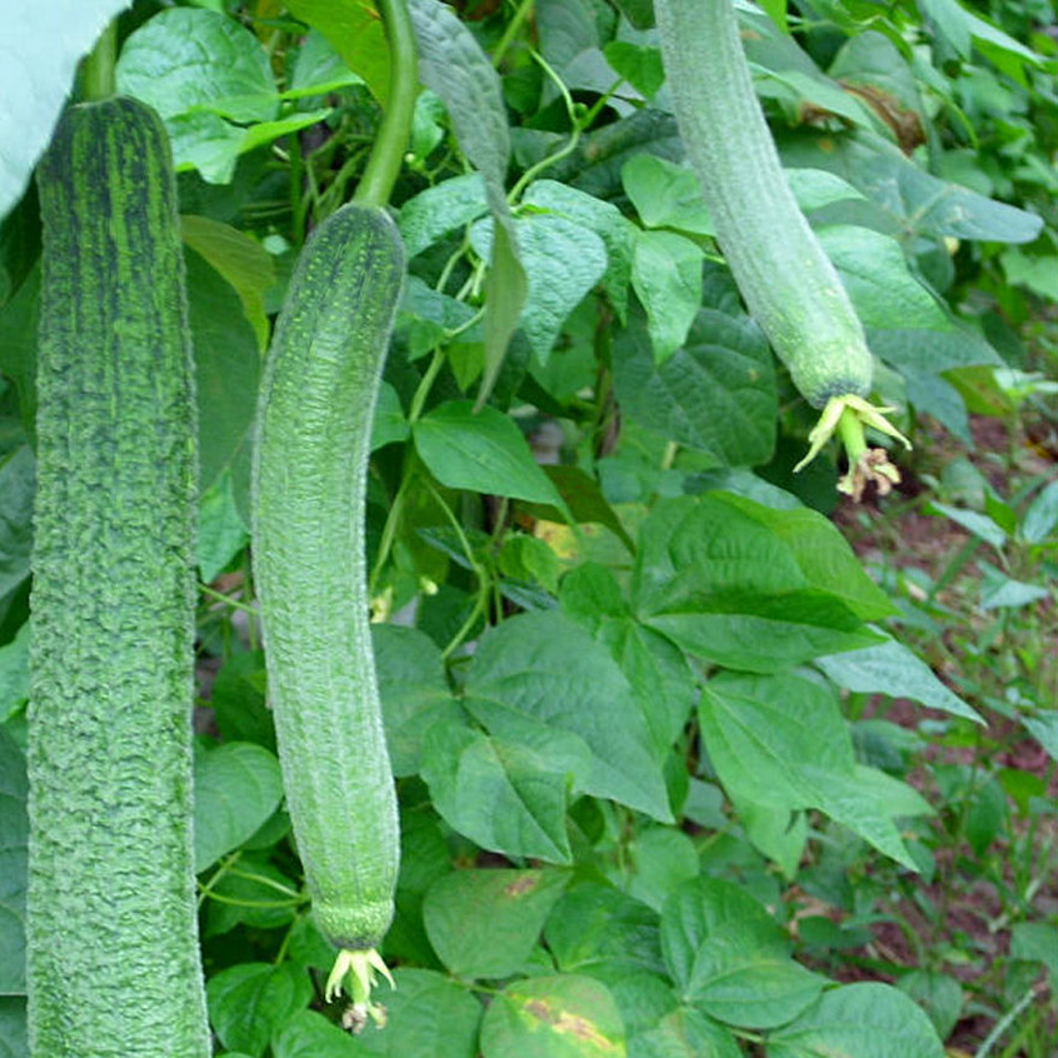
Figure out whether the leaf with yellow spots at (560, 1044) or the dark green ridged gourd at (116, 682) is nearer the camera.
The dark green ridged gourd
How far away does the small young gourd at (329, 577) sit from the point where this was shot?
76.3 cm
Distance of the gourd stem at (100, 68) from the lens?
76.2 cm
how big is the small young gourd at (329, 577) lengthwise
25.8 cm
